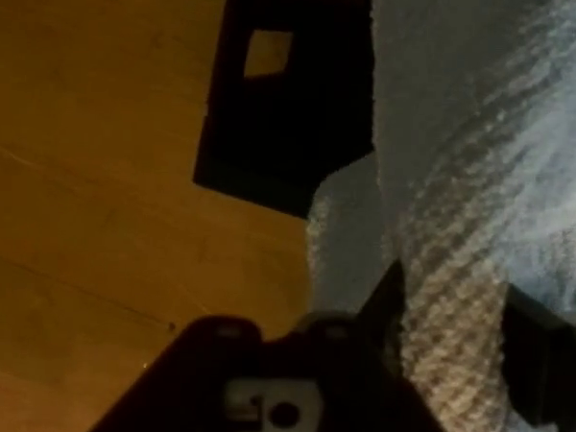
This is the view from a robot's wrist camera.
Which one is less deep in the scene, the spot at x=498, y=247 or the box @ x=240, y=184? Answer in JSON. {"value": "spot at x=498, y=247"}
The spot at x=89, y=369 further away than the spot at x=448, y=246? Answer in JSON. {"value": true}
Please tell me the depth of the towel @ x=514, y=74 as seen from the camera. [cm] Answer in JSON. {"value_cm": 14.4}
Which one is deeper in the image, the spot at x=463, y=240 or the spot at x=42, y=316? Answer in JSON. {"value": "spot at x=42, y=316"}
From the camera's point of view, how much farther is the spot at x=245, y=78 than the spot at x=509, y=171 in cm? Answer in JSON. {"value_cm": 24.0}
